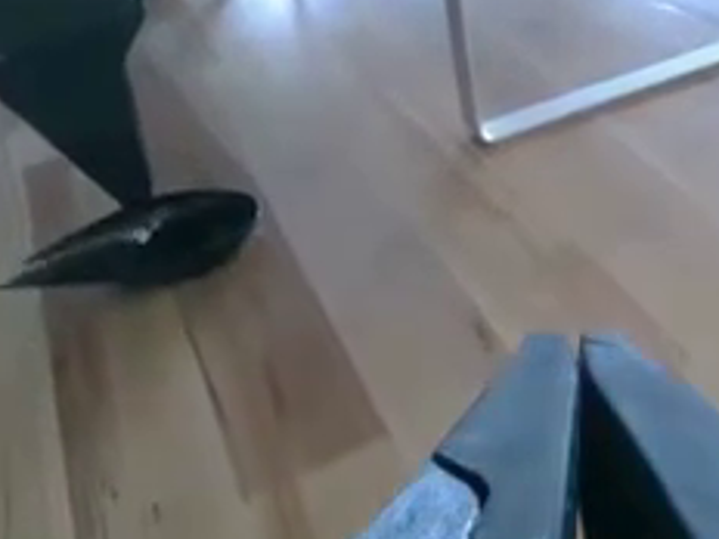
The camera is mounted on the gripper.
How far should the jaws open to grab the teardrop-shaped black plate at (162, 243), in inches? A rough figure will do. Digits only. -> 1
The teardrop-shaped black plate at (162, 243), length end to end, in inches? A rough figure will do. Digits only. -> 4
